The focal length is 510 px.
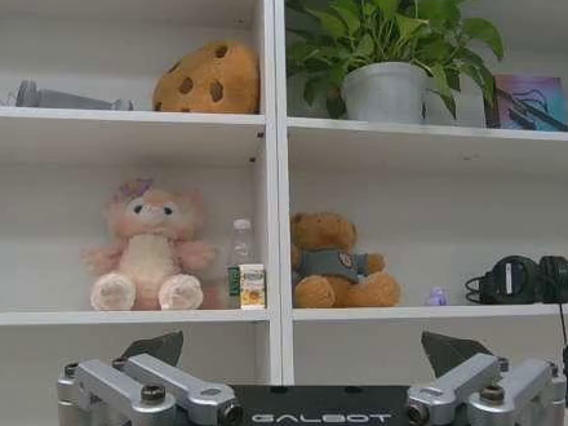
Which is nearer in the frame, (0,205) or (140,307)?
(140,307)

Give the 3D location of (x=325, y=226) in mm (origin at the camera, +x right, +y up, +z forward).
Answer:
(86, -29, 1034)

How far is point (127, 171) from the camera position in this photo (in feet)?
3.577

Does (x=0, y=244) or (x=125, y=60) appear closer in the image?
(x=0, y=244)

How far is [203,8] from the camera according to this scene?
44.23 inches

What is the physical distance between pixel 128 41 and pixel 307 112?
1.443ft

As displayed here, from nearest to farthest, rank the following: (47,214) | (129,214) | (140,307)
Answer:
(140,307)
(129,214)
(47,214)

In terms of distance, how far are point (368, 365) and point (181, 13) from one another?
2.898ft

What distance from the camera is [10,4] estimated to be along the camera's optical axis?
3.552 feet

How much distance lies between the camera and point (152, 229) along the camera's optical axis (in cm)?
95.3

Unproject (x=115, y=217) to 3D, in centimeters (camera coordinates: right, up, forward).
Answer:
(-32.6, -0.9, 97.5)

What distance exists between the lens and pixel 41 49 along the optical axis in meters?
1.115

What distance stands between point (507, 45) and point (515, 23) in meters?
0.098

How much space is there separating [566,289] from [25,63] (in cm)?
121.9

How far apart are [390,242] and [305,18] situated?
53.7cm

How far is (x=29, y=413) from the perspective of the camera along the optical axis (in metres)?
0.947

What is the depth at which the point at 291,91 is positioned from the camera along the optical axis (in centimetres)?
115.7

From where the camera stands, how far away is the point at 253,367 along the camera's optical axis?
3.423 feet

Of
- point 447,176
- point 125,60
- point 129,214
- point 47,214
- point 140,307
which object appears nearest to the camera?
point 140,307

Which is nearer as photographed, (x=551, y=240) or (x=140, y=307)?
(x=140, y=307)

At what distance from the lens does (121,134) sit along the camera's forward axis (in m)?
0.926

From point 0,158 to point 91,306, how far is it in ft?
1.172

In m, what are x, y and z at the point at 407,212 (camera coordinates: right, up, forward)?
(0.290, 0.001, 1.190)
